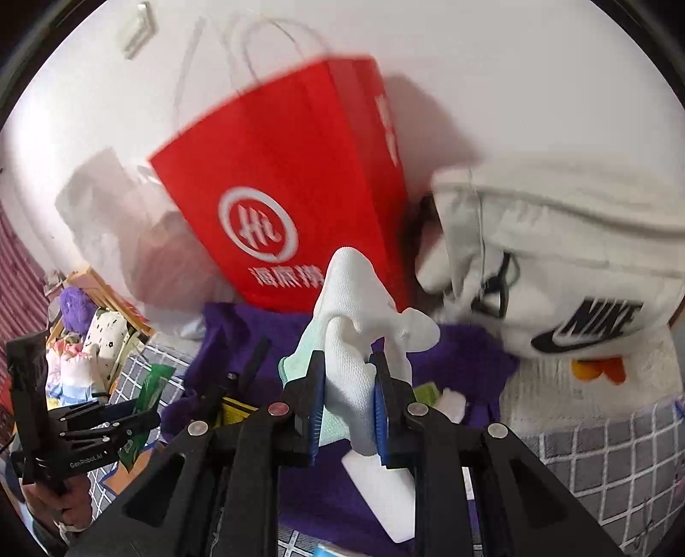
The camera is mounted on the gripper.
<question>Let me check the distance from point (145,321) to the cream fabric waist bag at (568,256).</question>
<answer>0.518m</answer>
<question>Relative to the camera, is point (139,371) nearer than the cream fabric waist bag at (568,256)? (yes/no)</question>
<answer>No</answer>
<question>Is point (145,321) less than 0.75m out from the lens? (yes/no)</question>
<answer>Yes</answer>
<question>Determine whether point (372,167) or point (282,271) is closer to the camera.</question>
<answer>Point (372,167)</answer>
